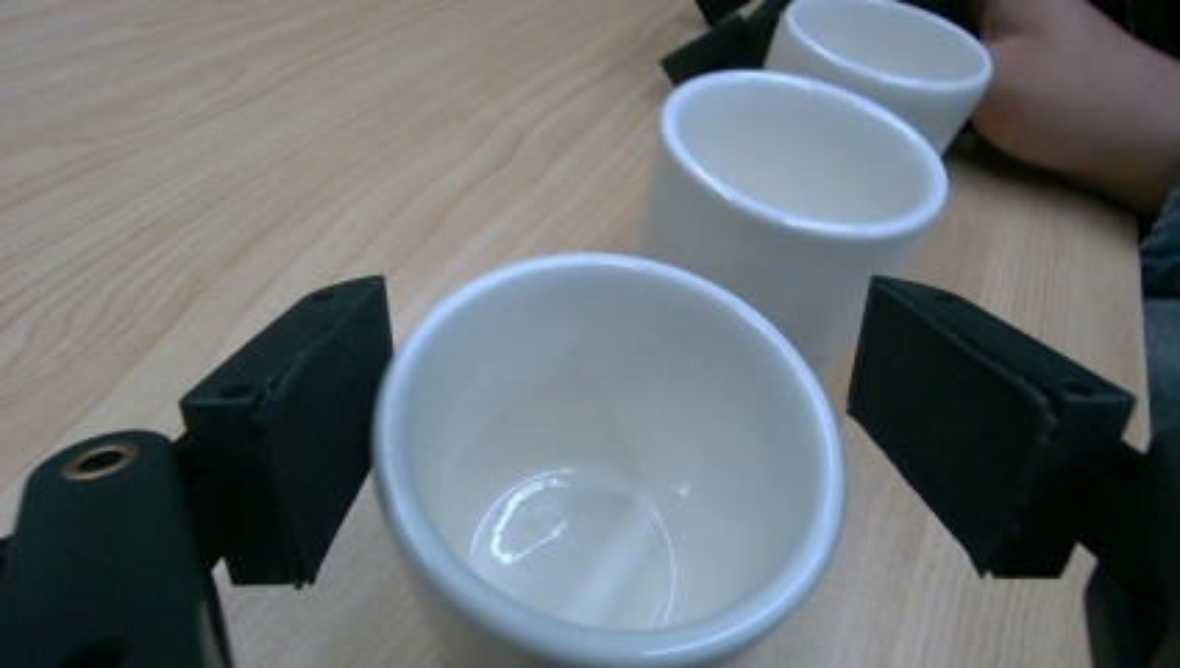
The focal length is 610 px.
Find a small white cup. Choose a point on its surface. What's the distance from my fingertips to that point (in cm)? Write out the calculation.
Where the fingertips would meet: pixel (617, 308), depth ~ 10.8 cm
Small white cup: pixel (797, 182), depth ~ 16.1 cm
Forward = object depth - fingertip depth = 16.1 - 10.8 = 5.3 cm
Right of the fingertips ~ 5.1 cm
Down from the fingertips ~ -3.6 cm
Distance = sqrt(forward**2 + right**2 + down**2) = sqrt(5.3**2 + 5.1**2 + (-3.6)**2) = 8.2 cm
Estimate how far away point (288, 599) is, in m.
0.126
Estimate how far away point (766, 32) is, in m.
0.238
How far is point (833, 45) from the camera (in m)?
0.194
